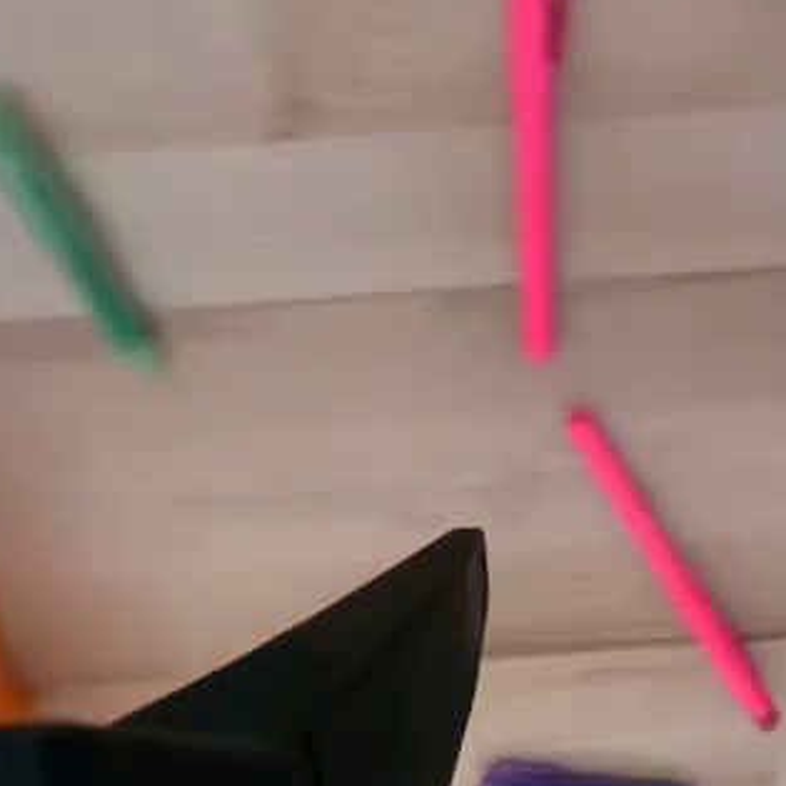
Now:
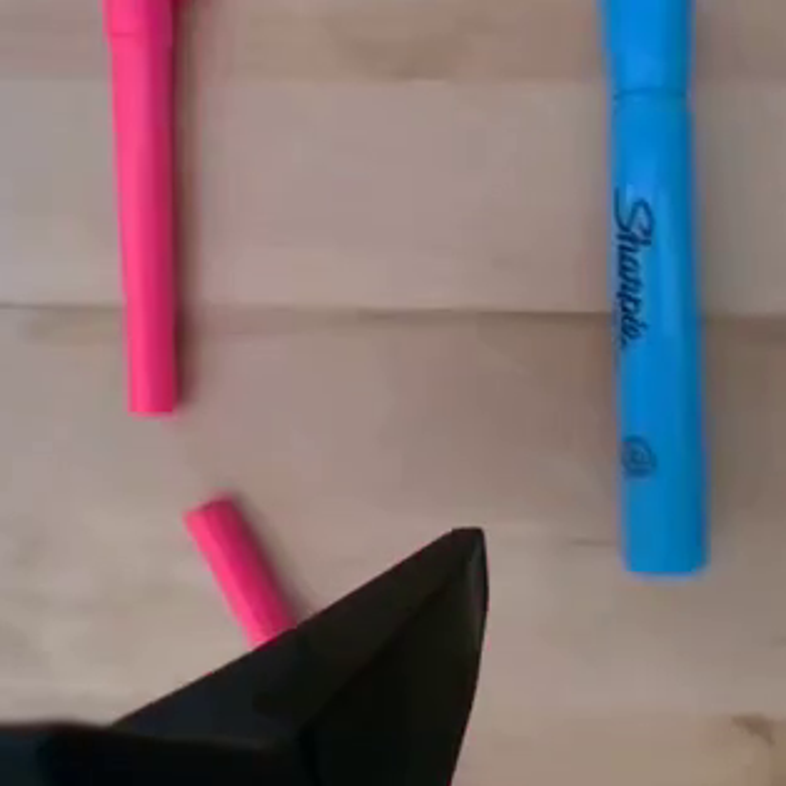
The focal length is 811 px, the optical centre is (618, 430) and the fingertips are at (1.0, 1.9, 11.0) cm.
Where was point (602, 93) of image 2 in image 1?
out of view
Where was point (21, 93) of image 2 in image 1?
[430, 139]
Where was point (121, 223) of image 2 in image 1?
[516, 227]
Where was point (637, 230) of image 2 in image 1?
out of view
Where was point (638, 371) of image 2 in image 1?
out of view
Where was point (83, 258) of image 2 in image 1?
[471, 253]
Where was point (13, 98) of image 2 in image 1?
[425, 143]
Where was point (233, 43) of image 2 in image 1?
[584, 91]
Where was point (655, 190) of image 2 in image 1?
out of view
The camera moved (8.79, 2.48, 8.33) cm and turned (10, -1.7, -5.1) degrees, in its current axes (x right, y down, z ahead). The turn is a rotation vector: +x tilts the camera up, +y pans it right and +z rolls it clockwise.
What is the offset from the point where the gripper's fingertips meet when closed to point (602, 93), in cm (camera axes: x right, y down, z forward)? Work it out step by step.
Match in image 1: out of view, so can't triangulate
Estimated depth ~ 16.9 cm
Right of the camera = (x - centre x) * depth / focal length = (602 - 618) * 16.9 / 811 = -0.3 cm
Down from the camera = (y - centre y) * depth / focal length = (93 - 430) * 16.9 / 811 = -7.0 cm
Offset = (right, down, depth) - fingertips = (-0.3, -7.0, 16.9) - (1.0, 1.9, 11.0) = (-1.3, -8.9, 5.9) cm
Between the fingers? no
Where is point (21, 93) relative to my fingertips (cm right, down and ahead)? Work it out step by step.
Match in image 1: (430, 139)
Lens distortion: small
With the camera's turn undone = (430, 139) rotated by (-10, 1.7, 5.1) degrees = (482, 278)
Disparity in x = 482 - 21 = 461 px
Pixels from centre = 482 - 618 = -136 px
Depth = (focal length * move right - pixels from centre * move ahead) / disparity = (811 * 8.79 - (-136) * 8.33) / 461 = (7128.69 - (-1132.88)) / 461 = 8261.57 / 461 = 17.9 cm
Right of the camera ~ -13.4 cm
Down from the camera ~ -7.5 cm
Offset = (right, down, depth) - fingertips = (-13.4, -7.5, 17.9) - (1.0, 1.9, 11.0) = (-14.4, -9.4, 6.9) cm
Between the fingers? no
